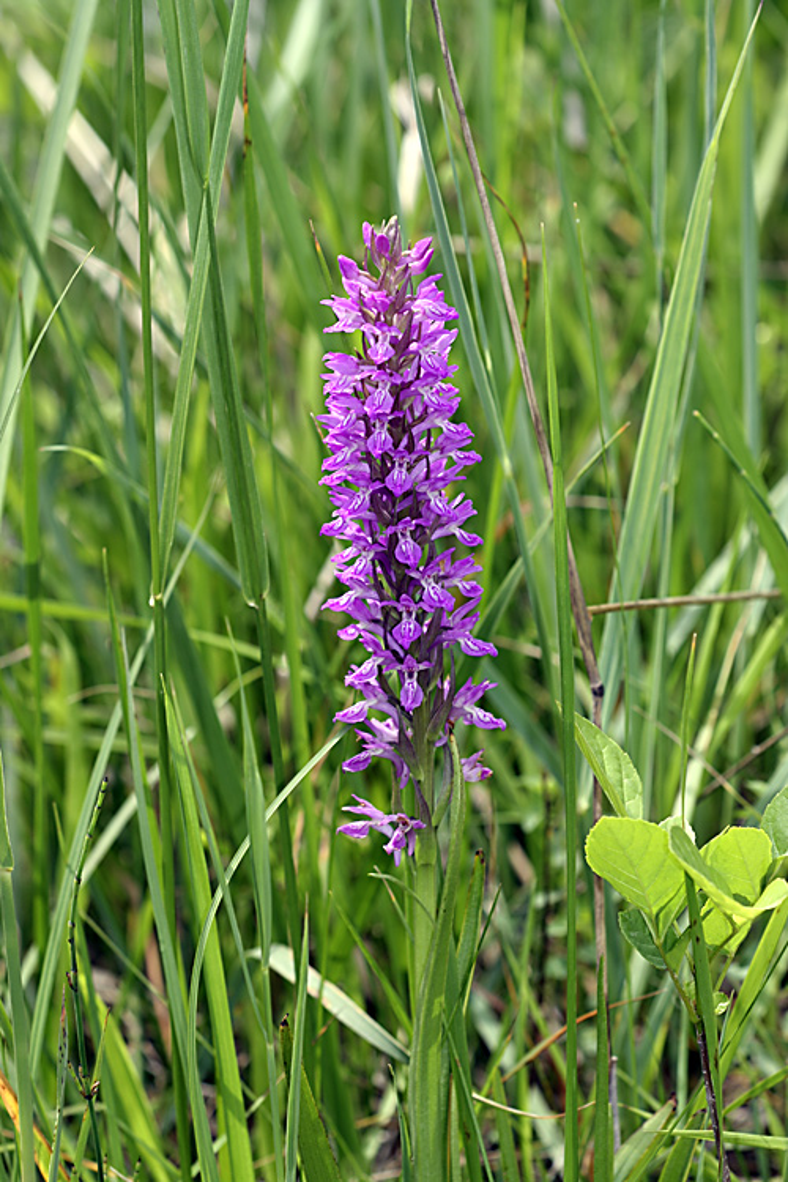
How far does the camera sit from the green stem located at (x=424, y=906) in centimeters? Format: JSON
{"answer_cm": 27.8}
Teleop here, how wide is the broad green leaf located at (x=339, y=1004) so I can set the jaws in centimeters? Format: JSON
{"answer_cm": 0.5}
